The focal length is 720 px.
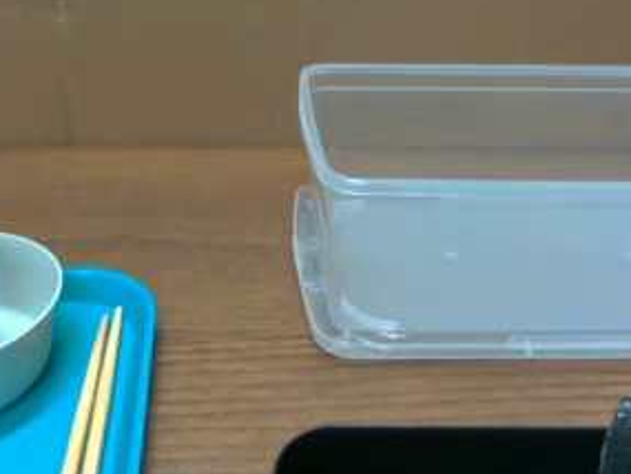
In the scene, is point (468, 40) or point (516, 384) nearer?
point (516, 384)

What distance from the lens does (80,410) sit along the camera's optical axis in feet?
1.12

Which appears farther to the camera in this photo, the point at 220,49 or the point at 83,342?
the point at 220,49

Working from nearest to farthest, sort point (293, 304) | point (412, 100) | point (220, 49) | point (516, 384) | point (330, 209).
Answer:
1. point (330, 209)
2. point (516, 384)
3. point (293, 304)
4. point (412, 100)
5. point (220, 49)

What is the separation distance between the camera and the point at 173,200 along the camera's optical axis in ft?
1.79

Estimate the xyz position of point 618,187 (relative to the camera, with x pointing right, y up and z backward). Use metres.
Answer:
(0.146, 0.025, -0.360)

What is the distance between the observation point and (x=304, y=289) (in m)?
0.44

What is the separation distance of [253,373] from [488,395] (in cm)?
11.9

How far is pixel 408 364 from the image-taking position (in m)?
0.40

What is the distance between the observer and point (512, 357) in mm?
402

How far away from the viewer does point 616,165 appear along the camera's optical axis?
545 mm

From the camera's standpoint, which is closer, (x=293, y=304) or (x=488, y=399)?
(x=488, y=399)

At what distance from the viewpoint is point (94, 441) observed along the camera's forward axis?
0.32 meters

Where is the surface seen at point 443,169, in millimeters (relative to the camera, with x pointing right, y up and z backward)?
(92, 50, -528)

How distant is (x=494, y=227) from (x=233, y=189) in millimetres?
253

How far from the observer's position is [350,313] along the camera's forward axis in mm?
403

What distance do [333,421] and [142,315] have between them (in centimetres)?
12.3

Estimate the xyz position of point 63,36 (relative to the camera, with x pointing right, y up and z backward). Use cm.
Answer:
(-21.0, 16.6, -57.1)

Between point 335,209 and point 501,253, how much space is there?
8.9 centimetres

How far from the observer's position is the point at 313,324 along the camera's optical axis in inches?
16.07

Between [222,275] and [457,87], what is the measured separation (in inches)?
8.07

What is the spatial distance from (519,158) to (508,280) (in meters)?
0.17

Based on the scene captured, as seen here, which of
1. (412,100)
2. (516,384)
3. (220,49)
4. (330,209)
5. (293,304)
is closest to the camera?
(330,209)
